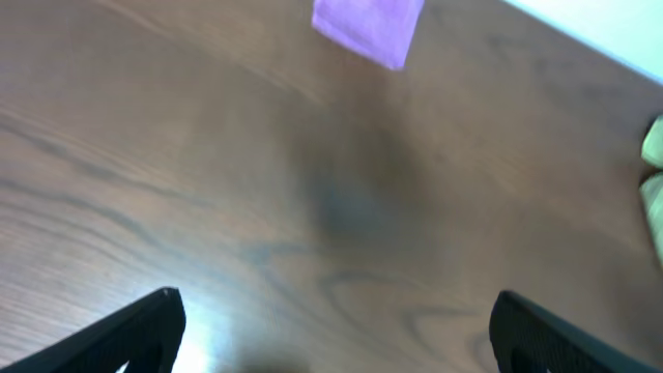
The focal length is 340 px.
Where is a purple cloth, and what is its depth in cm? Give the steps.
Location: (369, 25)
Endpoints: (324, 34), (412, 34)
Size in pixels = 412 − 324 = 88 px
Real size ≈ 13.0 cm
Distance from the camera = focal length × real size / size in pixels = 340 × 13.0 / 88 = 50.2 cm
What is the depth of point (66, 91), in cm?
39.1
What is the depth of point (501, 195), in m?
0.49
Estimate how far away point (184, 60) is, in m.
0.43
